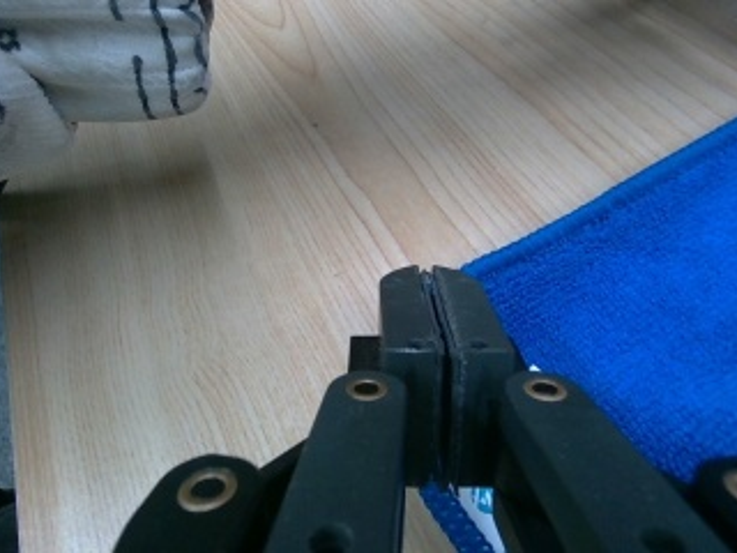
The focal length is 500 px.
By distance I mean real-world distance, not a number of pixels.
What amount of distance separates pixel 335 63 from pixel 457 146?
68 millimetres

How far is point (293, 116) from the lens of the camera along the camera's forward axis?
0.615 feet

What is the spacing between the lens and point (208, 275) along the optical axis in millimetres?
155

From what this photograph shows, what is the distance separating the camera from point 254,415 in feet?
0.425

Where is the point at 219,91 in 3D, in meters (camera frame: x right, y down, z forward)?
(-0.060, -0.074, 0.202)

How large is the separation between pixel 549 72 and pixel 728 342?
0.110 m

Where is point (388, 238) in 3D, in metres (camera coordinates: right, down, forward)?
(0.006, -0.011, 0.152)

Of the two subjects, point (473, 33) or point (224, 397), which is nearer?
point (224, 397)

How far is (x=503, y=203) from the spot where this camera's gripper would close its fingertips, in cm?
5.8

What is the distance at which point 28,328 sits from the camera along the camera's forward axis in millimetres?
156

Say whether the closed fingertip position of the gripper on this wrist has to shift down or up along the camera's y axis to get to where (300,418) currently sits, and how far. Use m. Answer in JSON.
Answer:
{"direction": "down", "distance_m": 0.027}

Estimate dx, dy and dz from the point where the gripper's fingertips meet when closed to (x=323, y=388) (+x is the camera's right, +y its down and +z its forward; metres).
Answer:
(-0.023, 0.021, 0.018)

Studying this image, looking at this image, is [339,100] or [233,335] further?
[339,100]

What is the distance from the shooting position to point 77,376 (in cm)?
14.4

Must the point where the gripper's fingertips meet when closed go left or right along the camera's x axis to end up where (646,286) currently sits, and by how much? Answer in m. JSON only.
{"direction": "right", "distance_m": 0.062}

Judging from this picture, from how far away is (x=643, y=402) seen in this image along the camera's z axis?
0.318 feet

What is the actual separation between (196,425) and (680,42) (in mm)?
205

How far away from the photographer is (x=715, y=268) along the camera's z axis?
0.427ft

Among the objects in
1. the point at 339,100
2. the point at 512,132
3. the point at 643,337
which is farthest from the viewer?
the point at 339,100

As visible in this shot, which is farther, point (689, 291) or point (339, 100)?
point (339, 100)

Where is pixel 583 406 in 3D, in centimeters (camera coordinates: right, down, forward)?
(2.9, 1.7, 6.6)

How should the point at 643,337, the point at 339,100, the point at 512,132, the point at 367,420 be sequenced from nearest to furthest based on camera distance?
1. the point at 367,420
2. the point at 643,337
3. the point at 512,132
4. the point at 339,100

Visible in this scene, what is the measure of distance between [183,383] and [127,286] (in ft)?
0.135

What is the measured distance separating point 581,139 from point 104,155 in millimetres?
173

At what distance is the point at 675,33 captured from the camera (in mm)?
179

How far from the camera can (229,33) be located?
222 millimetres

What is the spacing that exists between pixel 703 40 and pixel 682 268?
0.100 meters
